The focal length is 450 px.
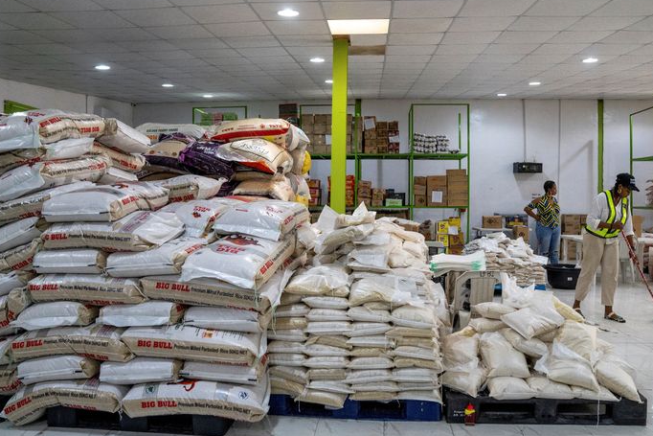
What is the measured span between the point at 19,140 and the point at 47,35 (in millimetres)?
4051

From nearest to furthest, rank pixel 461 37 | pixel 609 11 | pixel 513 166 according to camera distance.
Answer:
pixel 609 11 < pixel 461 37 < pixel 513 166

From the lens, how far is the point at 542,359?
2.72 metres

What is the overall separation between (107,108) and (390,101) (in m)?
6.43

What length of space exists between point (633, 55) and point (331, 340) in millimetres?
6461

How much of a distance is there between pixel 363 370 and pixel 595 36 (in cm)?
534

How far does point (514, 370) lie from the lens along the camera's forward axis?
267 cm

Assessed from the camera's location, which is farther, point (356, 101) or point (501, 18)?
point (356, 101)

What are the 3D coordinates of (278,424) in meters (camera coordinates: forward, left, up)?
(2.68, 0.28, -1.21)

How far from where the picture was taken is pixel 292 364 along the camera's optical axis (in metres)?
2.71

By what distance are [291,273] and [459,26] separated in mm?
3923

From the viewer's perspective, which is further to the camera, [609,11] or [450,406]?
[609,11]

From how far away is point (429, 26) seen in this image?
17.3 ft

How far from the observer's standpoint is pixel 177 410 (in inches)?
97.7

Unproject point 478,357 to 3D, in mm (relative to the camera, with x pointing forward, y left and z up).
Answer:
(2890, -987, -906)

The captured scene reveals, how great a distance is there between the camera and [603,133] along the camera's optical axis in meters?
9.62

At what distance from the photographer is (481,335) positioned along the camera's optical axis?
3.03 m

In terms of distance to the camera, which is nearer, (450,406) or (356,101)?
(450,406)

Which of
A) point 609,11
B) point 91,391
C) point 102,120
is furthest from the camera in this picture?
point 609,11

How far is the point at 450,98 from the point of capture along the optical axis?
9.90 meters

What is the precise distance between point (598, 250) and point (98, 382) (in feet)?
16.7

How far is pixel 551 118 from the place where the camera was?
975cm

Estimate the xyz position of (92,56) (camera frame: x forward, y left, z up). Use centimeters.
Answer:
(684, 349, 242)
